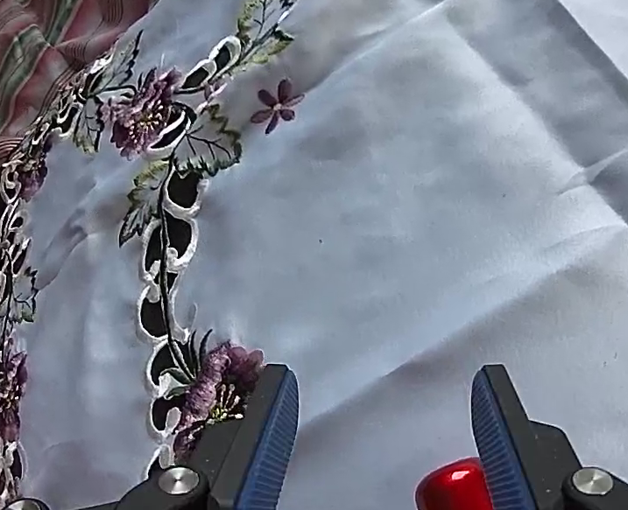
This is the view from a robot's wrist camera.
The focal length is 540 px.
depth of pixel (291, 119)
Answer:
About 9.8 inches from the camera.
please estimate depth for pixel (114, 32)
Answer:
Around 21.7 inches.
Which of pixel (466, 316) or pixel (58, 129) is the shorter distance from the camera?
Answer:
The nearer one is pixel (466, 316).
